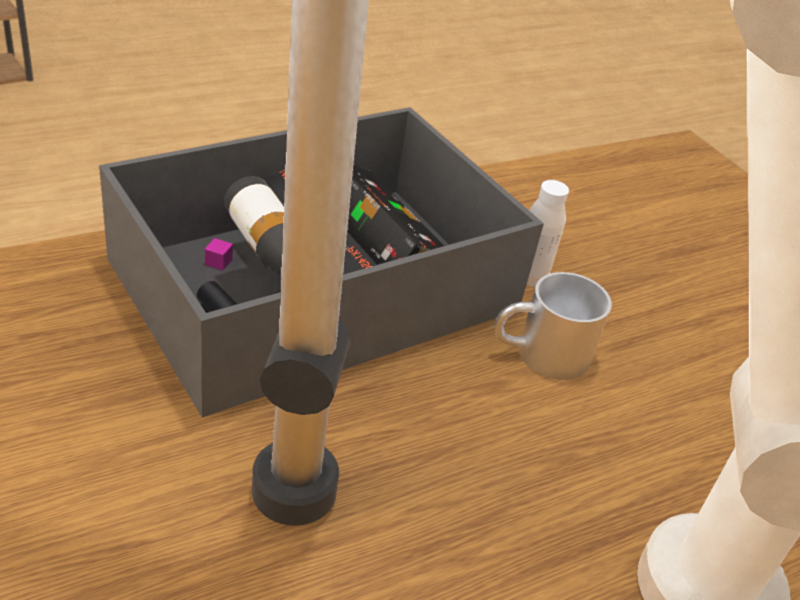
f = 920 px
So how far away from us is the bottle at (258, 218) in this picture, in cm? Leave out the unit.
90.2
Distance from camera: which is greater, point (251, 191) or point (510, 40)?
point (510, 40)
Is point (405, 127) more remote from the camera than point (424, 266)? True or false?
True
